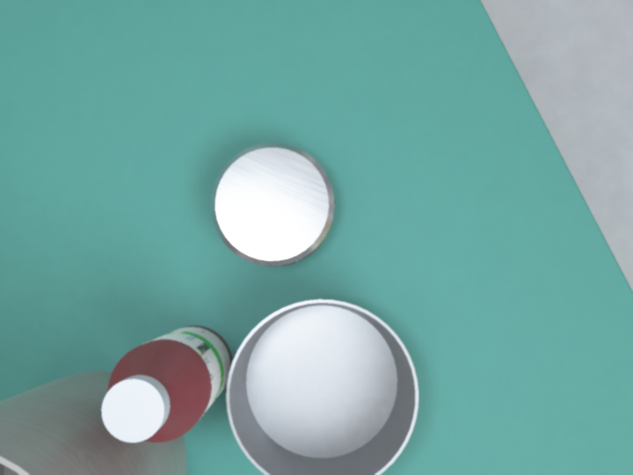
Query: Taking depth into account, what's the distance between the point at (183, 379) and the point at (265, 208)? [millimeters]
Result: 145
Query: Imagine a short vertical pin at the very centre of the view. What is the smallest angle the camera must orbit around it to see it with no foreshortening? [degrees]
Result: 87
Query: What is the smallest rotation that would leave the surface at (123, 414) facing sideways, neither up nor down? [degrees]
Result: 90
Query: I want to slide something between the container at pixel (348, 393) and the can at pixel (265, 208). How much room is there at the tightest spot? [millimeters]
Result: 27
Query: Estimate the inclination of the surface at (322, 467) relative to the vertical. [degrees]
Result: 8
